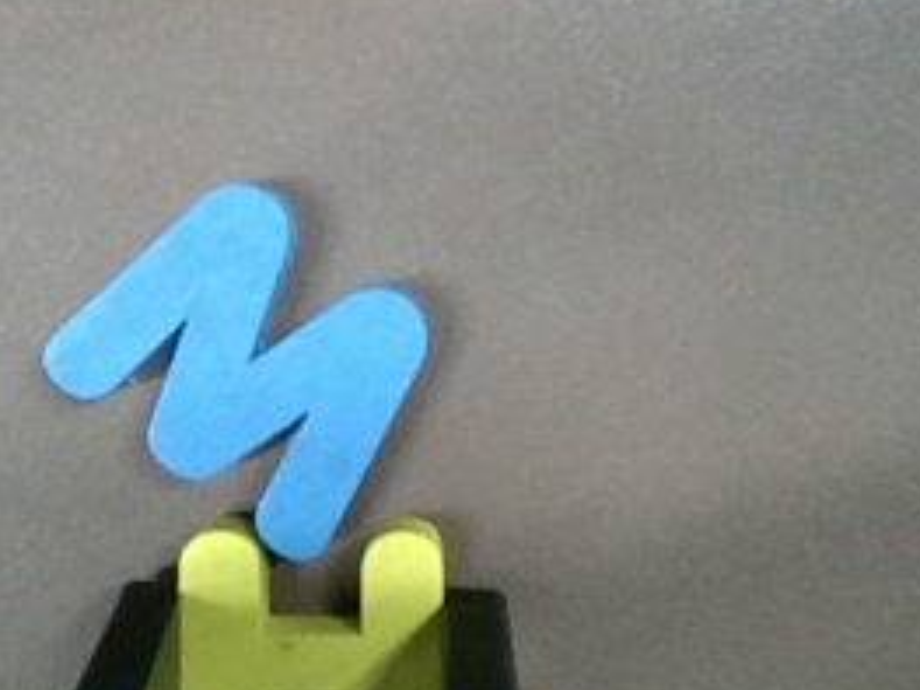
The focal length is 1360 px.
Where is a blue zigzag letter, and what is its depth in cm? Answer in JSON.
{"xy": [194, 299], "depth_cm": 15.1}
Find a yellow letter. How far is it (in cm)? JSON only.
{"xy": [257, 660], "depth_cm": 14.8}
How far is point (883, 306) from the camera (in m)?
0.156
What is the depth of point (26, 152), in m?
0.158
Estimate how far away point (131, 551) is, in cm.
15.8
